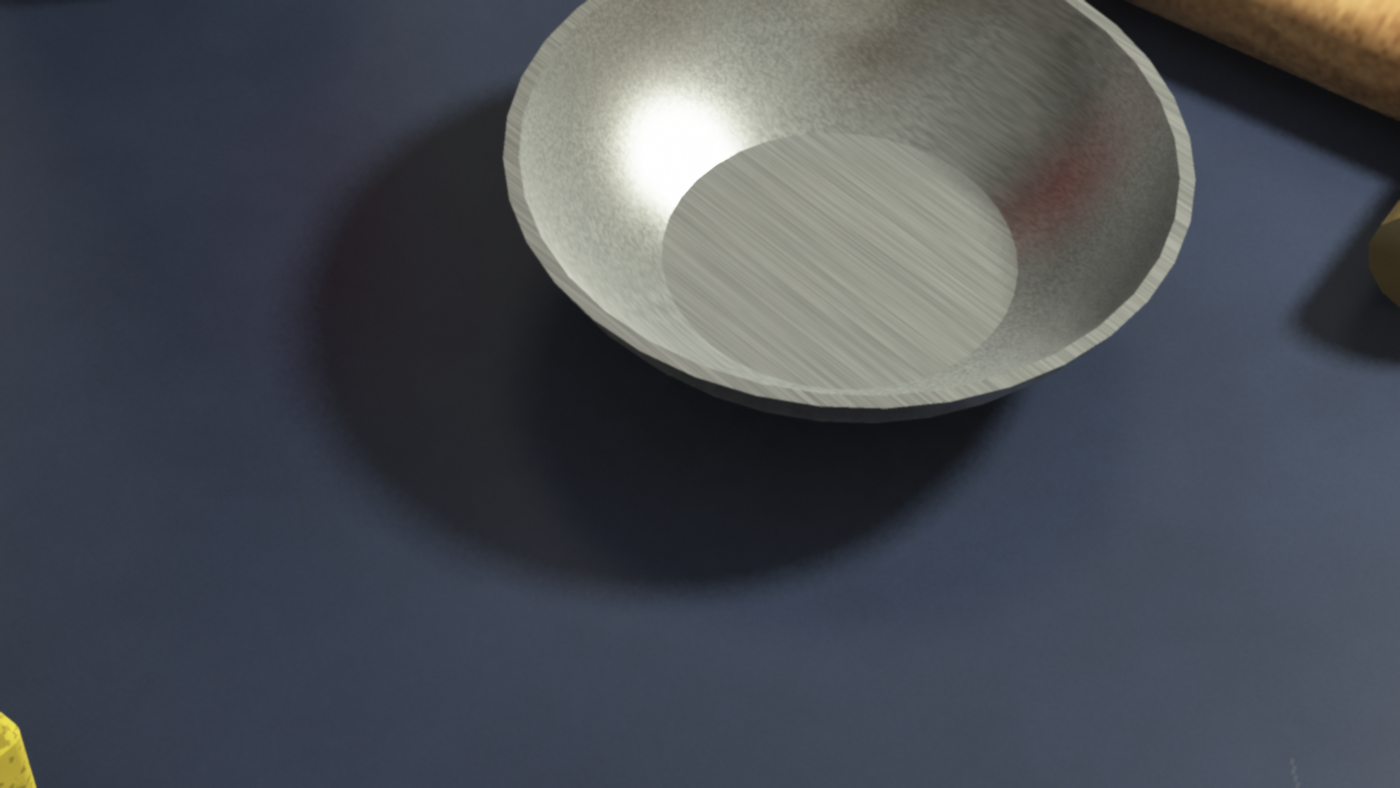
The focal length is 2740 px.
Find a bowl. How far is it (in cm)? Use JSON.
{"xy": [850, 192], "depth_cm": 56.8}
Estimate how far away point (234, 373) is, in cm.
53.7
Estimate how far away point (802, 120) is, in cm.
58.0
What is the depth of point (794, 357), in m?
0.537
